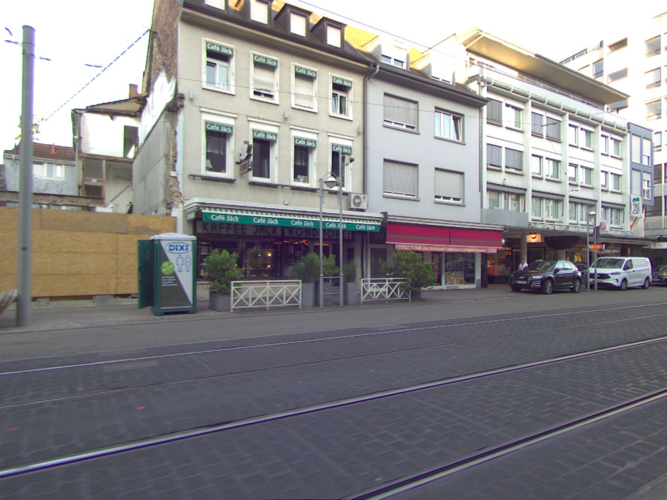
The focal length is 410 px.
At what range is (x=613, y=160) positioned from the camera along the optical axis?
34.4 m

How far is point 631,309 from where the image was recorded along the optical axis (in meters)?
11.7

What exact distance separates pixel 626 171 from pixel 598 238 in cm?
796

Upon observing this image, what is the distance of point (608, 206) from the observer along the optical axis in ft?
115

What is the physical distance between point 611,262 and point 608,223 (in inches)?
377

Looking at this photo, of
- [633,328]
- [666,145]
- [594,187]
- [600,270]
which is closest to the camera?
[633,328]

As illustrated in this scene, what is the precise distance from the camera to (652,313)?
36.0 ft

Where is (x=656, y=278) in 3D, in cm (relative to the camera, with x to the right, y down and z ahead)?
(2285, 193, 2915)

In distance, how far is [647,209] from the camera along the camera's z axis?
45478 millimetres

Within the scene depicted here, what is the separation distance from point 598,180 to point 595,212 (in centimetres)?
499

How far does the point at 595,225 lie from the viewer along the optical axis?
29.6 meters

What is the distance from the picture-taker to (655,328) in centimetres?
846

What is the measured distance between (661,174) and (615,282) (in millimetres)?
27131

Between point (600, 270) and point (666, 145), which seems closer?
point (600, 270)

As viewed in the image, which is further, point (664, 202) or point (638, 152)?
point (664, 202)

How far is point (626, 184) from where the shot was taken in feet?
114

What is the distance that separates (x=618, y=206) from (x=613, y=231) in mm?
5786

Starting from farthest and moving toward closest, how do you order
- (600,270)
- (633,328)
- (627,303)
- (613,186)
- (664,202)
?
(664,202), (613,186), (600,270), (627,303), (633,328)

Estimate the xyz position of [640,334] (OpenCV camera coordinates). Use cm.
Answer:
(596, 155, 798)

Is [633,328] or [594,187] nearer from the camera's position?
[633,328]

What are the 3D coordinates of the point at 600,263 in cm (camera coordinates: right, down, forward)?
(1635, 81, 2506)

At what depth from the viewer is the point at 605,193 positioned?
33660mm

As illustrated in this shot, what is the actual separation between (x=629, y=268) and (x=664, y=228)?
23.4 meters
